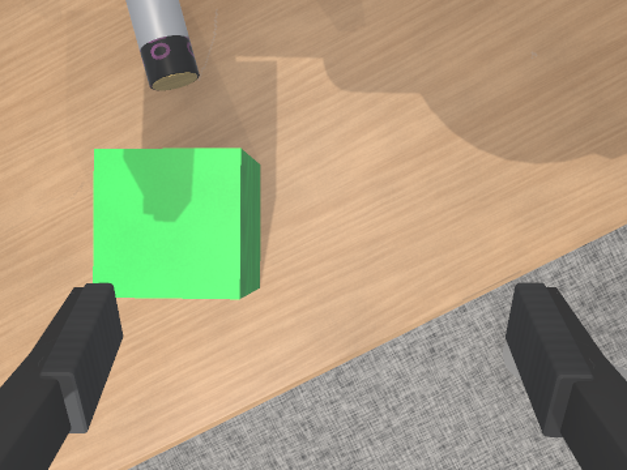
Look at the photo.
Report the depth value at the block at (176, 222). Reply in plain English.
About 0.196 metres.
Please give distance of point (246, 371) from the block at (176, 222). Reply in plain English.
Best guess: 0.072 metres.
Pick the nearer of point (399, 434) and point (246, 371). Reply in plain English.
Point (246, 371) is nearer.
